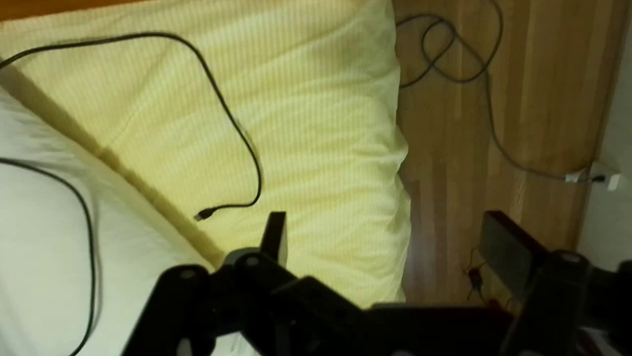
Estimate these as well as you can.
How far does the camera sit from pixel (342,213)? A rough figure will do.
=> ~0.59 m
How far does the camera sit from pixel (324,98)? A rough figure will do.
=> ~0.51 m
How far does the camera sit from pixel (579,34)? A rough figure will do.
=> ~1.23 m
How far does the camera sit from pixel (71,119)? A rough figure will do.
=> ~0.50 m
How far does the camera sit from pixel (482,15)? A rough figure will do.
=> ~1.19 m
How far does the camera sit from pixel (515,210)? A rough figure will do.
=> ~1.58 m
